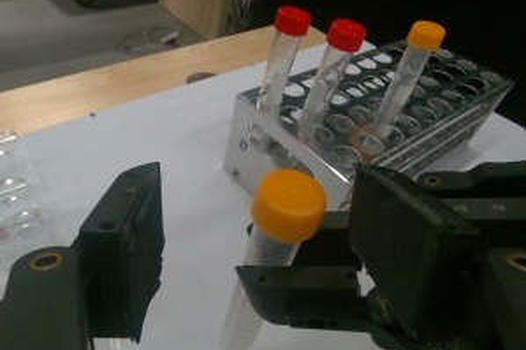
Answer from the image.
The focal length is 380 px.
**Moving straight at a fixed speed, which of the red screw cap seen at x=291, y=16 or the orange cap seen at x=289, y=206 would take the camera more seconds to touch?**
the red screw cap

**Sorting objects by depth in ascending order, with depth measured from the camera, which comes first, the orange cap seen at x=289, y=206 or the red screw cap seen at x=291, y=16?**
the orange cap

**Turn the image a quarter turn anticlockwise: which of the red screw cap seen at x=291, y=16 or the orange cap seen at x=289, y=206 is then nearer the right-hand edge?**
the orange cap

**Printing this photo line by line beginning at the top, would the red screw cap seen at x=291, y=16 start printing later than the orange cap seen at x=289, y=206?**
no

